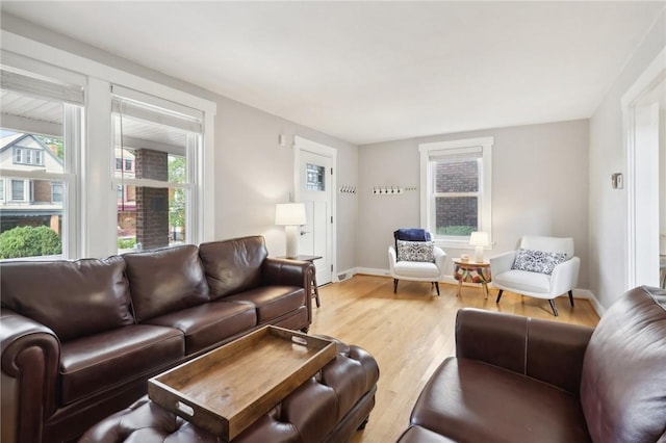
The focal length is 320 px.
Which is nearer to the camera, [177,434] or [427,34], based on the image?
[177,434]

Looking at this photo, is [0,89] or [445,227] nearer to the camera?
[0,89]

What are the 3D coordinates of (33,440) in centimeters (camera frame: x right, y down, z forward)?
(-122, 89, 129)

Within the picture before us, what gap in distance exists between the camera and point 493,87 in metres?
3.08

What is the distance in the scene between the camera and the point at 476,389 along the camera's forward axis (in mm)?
1200

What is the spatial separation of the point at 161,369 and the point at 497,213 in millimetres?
4459

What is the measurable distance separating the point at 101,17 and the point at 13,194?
4.22 feet

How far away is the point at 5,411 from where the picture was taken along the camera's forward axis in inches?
47.9

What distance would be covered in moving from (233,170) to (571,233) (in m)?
4.33

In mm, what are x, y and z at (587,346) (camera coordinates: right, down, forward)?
(997, 491, 1245)

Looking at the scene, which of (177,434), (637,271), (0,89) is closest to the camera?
(177,434)

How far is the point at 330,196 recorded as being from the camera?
4977mm

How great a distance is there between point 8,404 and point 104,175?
5.45 ft

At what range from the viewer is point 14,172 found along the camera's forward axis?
206 centimetres

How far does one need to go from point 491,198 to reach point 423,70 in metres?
2.63

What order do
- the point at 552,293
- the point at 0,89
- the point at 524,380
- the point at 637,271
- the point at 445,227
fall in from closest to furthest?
the point at 524,380 → the point at 0,89 → the point at 637,271 → the point at 552,293 → the point at 445,227

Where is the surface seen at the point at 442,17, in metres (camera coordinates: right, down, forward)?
(0.68, -1.27, 1.97)

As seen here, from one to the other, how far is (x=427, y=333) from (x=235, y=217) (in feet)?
7.43

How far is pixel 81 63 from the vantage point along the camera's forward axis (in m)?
2.25

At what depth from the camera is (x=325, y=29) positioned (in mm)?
2094

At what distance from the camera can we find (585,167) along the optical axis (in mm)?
4094

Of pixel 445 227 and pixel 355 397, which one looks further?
pixel 445 227

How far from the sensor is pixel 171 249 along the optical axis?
2.48 m
